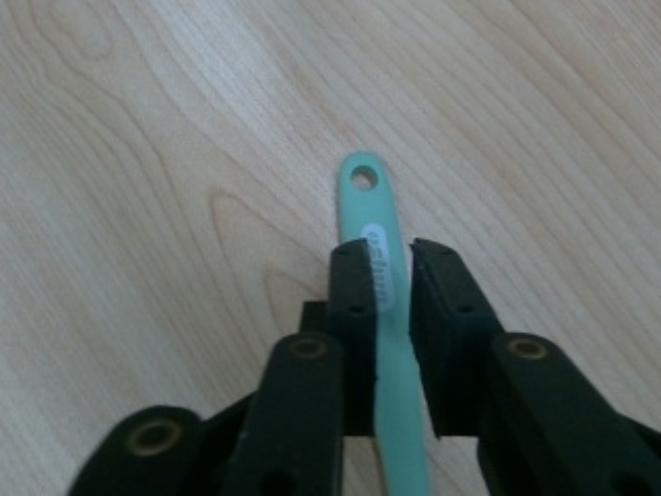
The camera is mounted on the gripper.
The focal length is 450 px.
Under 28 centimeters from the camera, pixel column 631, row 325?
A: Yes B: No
A

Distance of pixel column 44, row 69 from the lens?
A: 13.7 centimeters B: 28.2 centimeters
A

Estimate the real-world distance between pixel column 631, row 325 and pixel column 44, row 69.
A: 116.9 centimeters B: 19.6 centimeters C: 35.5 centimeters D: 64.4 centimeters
B

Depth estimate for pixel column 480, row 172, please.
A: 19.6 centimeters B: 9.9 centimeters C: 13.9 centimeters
C

